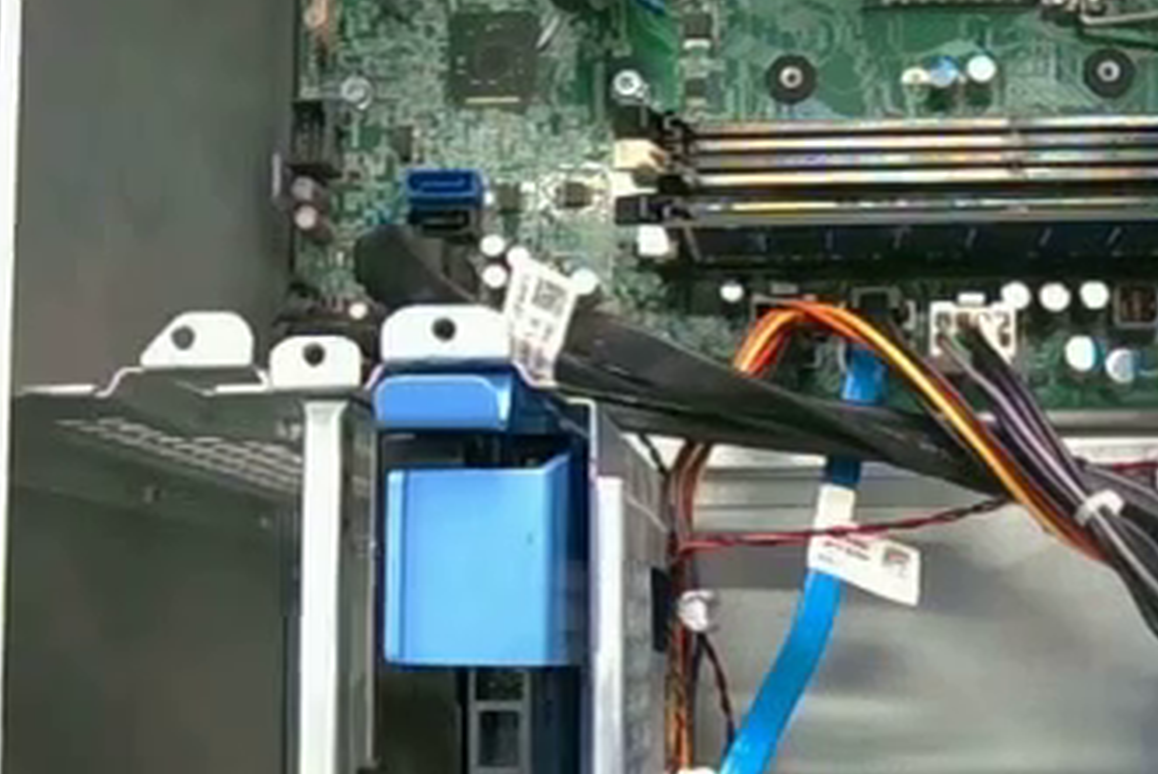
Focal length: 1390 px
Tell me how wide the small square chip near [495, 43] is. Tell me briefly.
Probably around 2.1 centimeters.
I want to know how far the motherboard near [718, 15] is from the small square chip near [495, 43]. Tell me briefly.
Just about 5.5 centimeters.
